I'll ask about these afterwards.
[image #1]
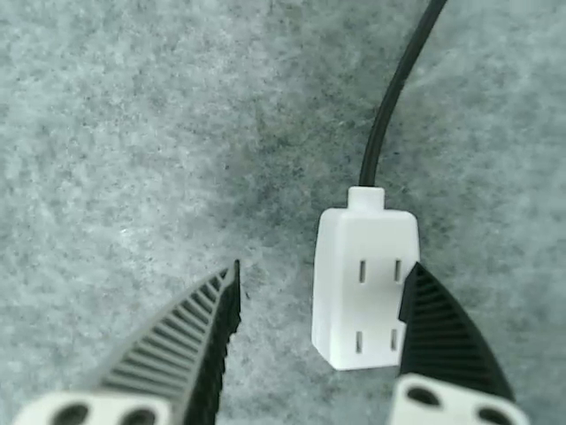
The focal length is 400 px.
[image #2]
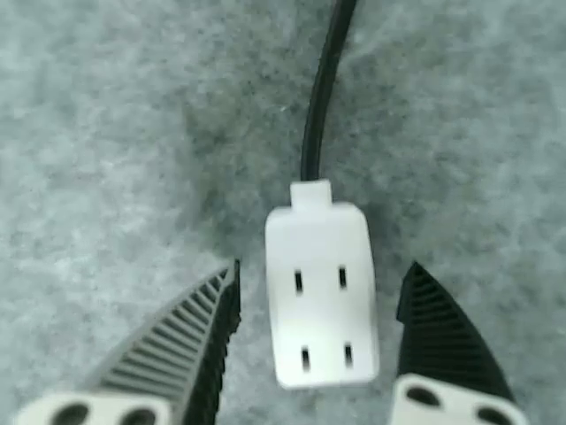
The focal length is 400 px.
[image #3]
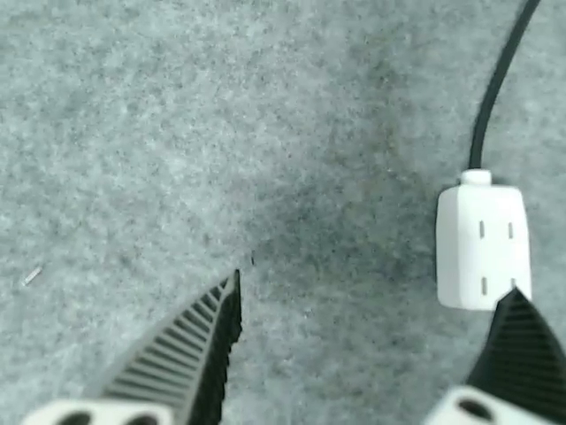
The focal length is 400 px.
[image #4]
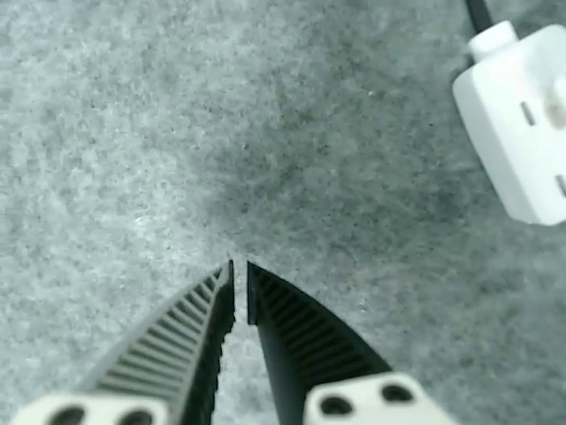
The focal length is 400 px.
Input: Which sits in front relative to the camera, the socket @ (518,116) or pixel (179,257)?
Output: socket @ (518,116)
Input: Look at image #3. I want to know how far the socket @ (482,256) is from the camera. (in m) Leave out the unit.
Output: 0.154
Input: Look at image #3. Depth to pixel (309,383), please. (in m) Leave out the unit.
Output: 0.167
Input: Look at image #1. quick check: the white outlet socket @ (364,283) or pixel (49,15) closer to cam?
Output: white outlet socket @ (364,283)
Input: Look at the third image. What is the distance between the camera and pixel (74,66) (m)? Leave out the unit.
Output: 0.161
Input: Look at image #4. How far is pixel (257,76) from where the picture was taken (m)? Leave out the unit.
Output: 0.130
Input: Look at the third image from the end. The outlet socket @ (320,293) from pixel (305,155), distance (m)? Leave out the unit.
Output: 0.039
